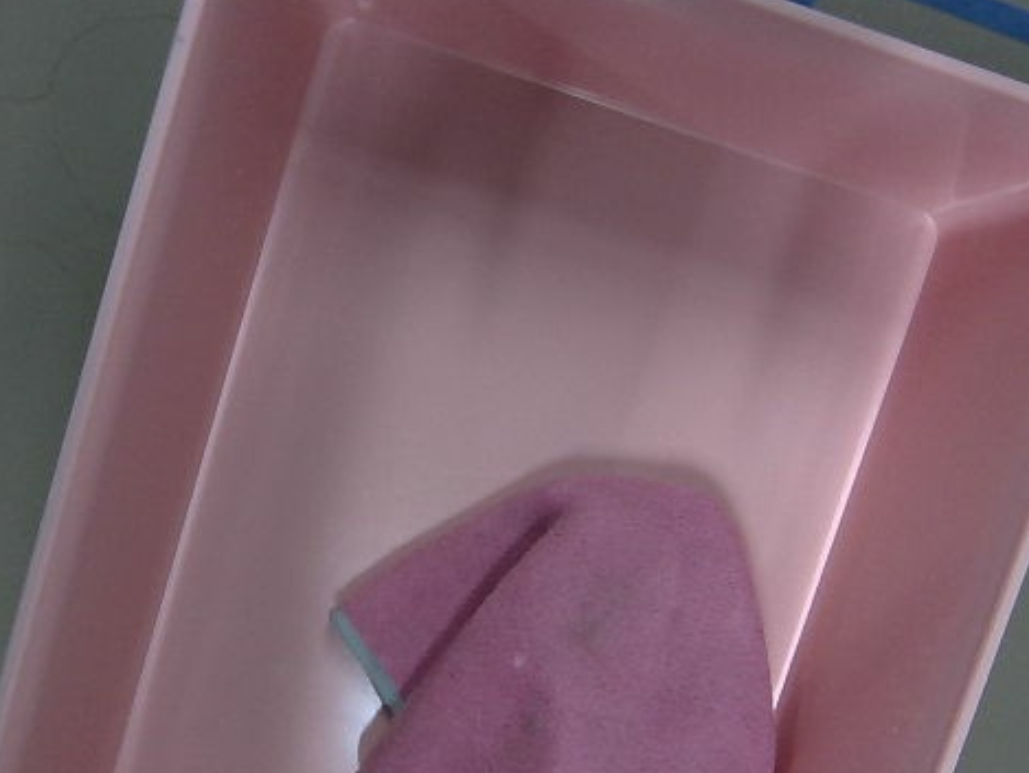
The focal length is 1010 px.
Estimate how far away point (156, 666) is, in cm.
35.5
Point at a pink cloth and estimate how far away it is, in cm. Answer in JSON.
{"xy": [584, 662], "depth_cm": 33.2}
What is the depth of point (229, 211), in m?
0.305
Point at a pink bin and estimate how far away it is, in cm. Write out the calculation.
Pixel: (1001, 508)
Endpoints: (73, 411), (991, 667)
Apparent size = sqrt((991 - 73)**2 + (667 - 411)**2) = 953 px
True size ~ 24.5 cm
Depth = focal length * true size / apparent size = 1010 * 24.5 / 953 = 26.0 cm
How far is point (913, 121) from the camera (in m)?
0.286
